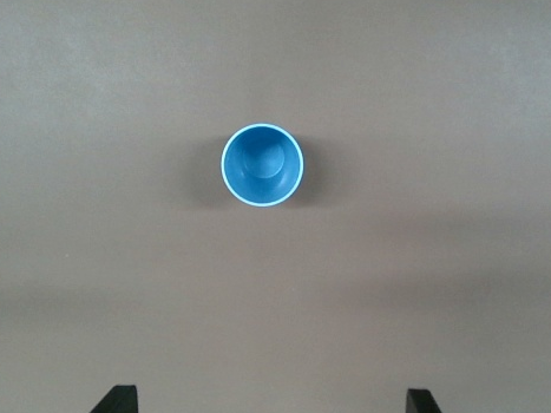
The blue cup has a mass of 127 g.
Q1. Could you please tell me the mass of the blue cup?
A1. The blue cup has a mass of 127 g.

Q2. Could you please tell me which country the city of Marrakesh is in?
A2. Marrakesh is in Morocco.

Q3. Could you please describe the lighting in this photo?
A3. Soft and diffuse, with faint shadows.

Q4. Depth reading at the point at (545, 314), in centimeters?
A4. 57.3cm

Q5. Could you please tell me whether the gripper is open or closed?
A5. It is open.

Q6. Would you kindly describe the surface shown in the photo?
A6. A plain, greyish-beige flat surface.

